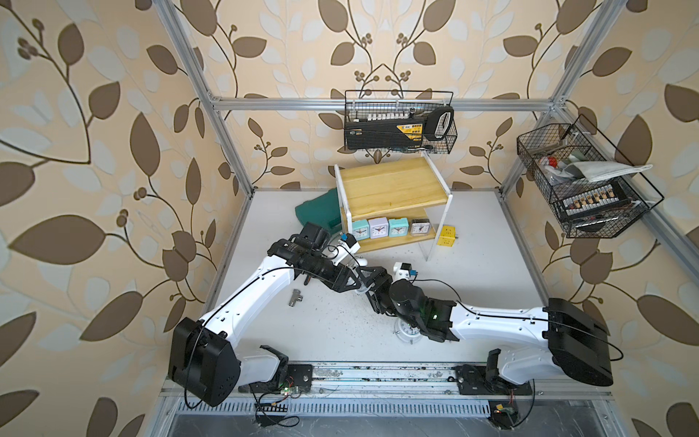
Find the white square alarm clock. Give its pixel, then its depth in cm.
(378, 227), 84.4 cm
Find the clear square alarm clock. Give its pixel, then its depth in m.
(421, 226), 0.847 m
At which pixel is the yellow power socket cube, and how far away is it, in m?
(447, 236), 1.002 m
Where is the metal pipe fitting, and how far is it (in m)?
(296, 296), 0.898 m
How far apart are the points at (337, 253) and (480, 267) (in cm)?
58.3
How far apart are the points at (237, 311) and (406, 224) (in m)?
0.539
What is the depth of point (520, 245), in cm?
106.7
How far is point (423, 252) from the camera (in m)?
1.025
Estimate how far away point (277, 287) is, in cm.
52.6
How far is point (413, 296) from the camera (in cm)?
57.0
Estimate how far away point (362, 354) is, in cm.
80.5
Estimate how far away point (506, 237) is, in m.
1.072
